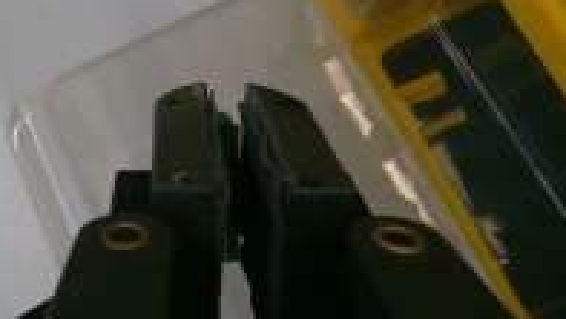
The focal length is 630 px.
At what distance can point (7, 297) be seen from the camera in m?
0.22

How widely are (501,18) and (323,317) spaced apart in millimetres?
199

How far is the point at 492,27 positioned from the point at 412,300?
0.669 feet

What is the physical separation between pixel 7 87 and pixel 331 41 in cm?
14.4

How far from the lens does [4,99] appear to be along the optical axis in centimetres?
23.2

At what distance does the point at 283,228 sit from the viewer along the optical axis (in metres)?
0.08

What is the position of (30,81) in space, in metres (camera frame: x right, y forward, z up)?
(-0.101, 0.236, 0.030)

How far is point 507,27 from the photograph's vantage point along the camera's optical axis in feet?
0.81

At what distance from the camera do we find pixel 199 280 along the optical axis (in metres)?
0.08

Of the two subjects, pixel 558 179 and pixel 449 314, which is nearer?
pixel 449 314

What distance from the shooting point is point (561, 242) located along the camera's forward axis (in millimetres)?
235

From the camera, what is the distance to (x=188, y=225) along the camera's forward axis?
7.6 centimetres

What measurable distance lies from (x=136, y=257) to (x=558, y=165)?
0.21m

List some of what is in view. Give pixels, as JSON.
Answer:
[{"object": "clear drawer", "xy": [130, 81]}]

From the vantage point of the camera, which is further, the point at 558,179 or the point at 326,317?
the point at 558,179

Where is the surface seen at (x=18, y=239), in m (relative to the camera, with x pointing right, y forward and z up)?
(-0.097, 0.222, -0.030)

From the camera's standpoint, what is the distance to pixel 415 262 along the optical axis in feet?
0.23
